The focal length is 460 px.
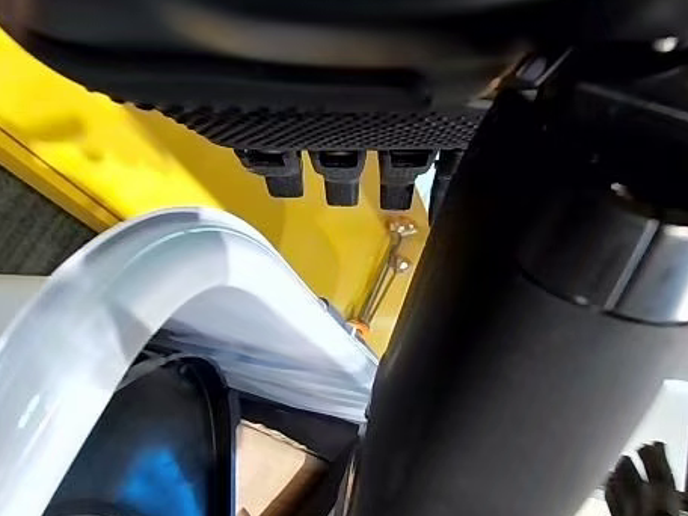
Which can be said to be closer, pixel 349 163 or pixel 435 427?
pixel 435 427

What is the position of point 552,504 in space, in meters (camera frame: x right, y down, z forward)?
(0.035, 0.041, 0.075)

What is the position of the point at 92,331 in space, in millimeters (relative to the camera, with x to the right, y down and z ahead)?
(-78, 23, 150)

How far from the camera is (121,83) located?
6.1 cm

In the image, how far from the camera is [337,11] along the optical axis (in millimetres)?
46

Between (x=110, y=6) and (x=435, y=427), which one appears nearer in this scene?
(x=110, y=6)

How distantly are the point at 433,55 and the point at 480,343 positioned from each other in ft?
0.126

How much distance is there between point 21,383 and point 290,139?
11.1cm

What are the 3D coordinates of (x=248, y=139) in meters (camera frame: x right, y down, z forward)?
(-0.020, -0.025, 0.096)

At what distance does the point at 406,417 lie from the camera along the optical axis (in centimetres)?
7.8

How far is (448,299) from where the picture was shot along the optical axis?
66mm

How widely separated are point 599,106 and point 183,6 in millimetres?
46

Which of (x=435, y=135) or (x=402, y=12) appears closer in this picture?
(x=402, y=12)

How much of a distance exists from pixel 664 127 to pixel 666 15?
1.2cm

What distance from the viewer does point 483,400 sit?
0.066 m

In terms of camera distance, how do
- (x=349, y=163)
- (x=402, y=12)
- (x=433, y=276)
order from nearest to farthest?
(x=402, y=12) < (x=433, y=276) < (x=349, y=163)

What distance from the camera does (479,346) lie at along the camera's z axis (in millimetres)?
64

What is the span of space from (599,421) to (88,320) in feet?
0.474

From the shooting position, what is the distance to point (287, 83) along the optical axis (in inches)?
2.27

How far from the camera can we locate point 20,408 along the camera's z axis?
0.456 feet

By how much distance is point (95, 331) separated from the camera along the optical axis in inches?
5.94

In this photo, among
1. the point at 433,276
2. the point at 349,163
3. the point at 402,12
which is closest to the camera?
the point at 402,12
